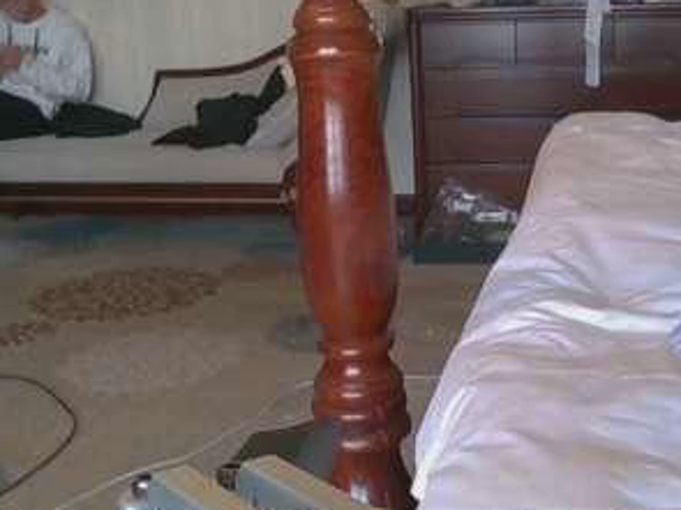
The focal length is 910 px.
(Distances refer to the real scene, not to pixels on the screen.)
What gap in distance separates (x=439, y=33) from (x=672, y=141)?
191.6 centimetres

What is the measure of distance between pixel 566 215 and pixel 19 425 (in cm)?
154.3

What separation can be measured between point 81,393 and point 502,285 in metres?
1.67

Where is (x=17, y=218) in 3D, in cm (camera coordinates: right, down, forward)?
(-141.2, -17.0, 435.0)

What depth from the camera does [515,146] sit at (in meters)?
3.36

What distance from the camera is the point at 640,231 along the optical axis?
2.935 ft

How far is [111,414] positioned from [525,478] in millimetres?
1829

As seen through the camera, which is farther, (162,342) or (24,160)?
(24,160)

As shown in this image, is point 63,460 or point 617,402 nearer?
point 617,402

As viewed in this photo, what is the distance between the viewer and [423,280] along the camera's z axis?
9.945 ft

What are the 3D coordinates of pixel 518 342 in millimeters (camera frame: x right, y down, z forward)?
(129, 64, 651)

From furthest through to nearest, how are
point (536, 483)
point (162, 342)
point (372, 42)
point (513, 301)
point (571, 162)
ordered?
point (162, 342) → point (571, 162) → point (372, 42) → point (513, 301) → point (536, 483)

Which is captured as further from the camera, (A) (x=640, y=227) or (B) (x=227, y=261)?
(B) (x=227, y=261)

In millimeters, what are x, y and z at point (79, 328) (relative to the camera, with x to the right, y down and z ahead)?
(-729, 208, 2773)

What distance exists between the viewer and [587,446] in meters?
0.47

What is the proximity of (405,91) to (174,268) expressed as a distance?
4.014 feet

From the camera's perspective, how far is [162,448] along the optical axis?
197.3cm

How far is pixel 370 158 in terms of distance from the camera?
88.6 centimetres

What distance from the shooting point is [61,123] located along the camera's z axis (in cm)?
405.6

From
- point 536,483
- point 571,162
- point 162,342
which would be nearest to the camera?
point 536,483

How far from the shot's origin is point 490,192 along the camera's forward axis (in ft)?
11.23

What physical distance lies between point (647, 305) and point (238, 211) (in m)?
2.95

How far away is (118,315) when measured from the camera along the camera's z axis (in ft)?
9.42
